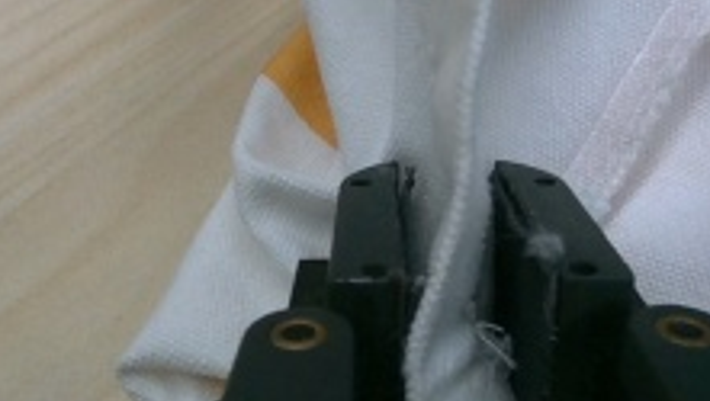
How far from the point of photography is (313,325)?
7.0cm

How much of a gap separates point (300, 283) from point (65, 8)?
104 mm

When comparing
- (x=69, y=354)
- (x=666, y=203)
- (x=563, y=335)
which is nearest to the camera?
(x=563, y=335)

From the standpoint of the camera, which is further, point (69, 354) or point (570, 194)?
point (69, 354)

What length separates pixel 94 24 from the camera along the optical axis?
0.153 m

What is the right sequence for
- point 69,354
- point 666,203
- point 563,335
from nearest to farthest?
1. point 563,335
2. point 666,203
3. point 69,354

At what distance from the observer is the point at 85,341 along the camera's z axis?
0.408 feet

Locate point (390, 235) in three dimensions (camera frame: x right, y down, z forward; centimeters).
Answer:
(0.4, 0.4, 8.1)

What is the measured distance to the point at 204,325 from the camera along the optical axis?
10.1 centimetres

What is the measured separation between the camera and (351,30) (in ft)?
0.418

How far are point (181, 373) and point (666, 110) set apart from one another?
7.7 centimetres

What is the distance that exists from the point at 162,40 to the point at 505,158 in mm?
88

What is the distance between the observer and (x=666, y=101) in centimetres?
9.2

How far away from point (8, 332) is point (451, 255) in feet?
0.283

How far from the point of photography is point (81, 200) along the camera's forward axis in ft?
0.444

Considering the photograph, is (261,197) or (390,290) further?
(261,197)

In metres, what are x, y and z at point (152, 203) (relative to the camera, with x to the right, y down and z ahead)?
(-0.038, 0.001, 0.135)

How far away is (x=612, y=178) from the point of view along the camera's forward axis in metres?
0.094

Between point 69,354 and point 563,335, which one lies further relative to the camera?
point 69,354

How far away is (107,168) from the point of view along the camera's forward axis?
0.138m

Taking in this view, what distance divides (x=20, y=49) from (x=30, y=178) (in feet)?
0.105

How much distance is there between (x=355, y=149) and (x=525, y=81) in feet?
0.097

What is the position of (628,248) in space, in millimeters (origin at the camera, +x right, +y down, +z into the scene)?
(38, 7, 95)
